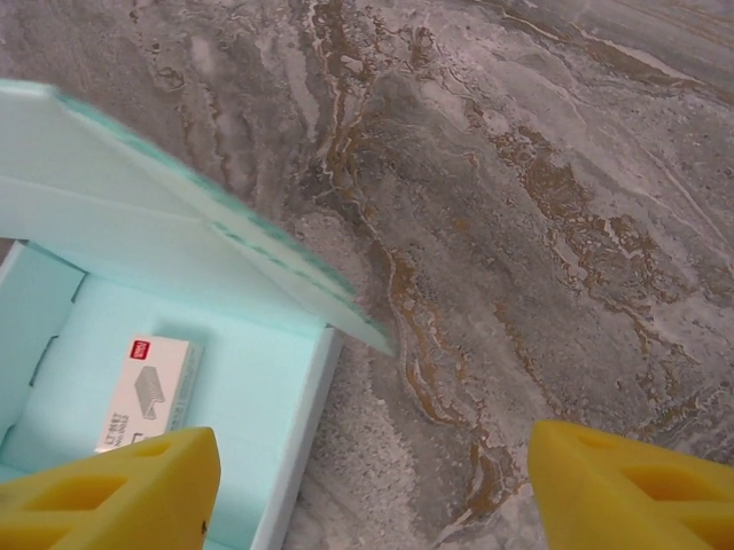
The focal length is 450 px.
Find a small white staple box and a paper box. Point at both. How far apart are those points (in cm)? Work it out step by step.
Small white staple box: at (151, 395), depth ≈ 20.1 cm
Paper box: at (135, 277), depth ≈ 21.2 cm
Offset across the image ≈ 5.5 cm
Depth offset = 21.2 − 20.1 = 1.1 cm
Total distance = √(offset across the image² + depth offset²) = √(5.5² + 1.1²) = 5.6 cm
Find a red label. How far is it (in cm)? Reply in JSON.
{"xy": [139, 352], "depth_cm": 20.7}
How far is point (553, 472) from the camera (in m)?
0.083
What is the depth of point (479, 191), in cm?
23.6
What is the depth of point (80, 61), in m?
0.291
